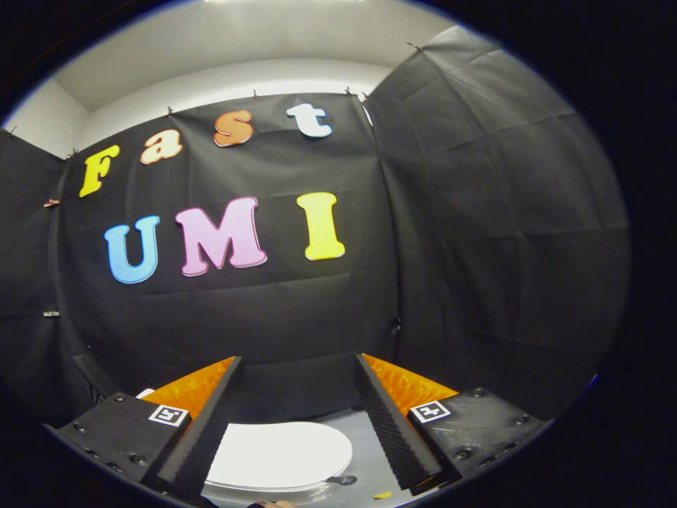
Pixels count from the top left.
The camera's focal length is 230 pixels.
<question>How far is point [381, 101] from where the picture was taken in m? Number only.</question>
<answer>0.890</answer>
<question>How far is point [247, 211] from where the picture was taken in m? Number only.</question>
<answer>0.831</answer>
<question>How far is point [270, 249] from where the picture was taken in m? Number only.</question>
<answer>0.829</answer>
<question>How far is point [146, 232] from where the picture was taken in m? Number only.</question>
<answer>0.715</answer>
